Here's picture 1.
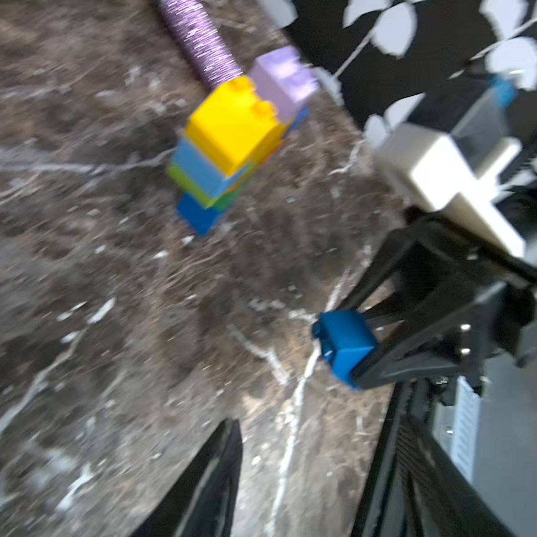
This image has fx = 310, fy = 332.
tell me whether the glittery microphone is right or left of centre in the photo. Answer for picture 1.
left
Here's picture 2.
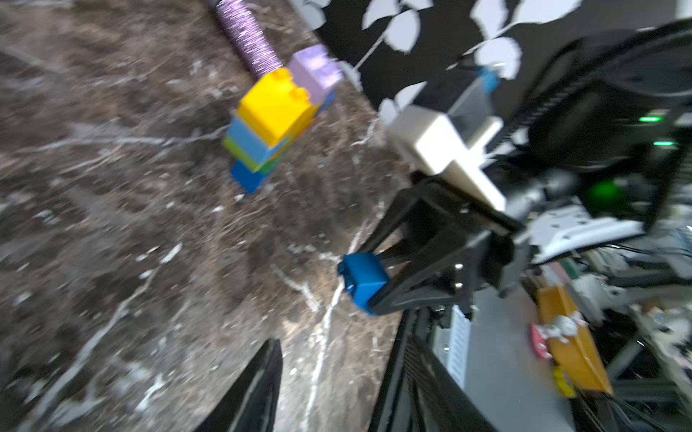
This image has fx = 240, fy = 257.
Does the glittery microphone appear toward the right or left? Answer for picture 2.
left
